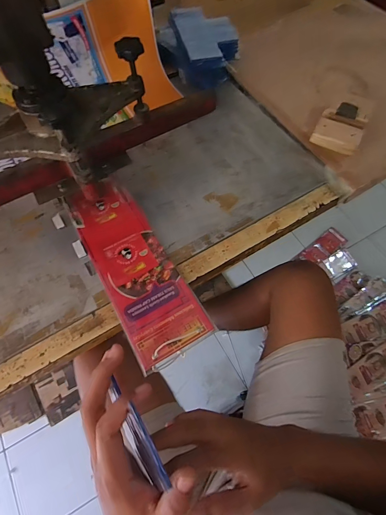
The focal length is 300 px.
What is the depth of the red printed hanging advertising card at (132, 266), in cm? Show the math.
Edges: (99, 185), (179, 354)
Actual span ≈ 28.4 cm
Span in the image = √((179 - 99)² + (354 - 185)²) = 187 px
Distance from the camera = focal length · actual span / span in the image = 300 · 28.4 / 187 = 45.6 cm
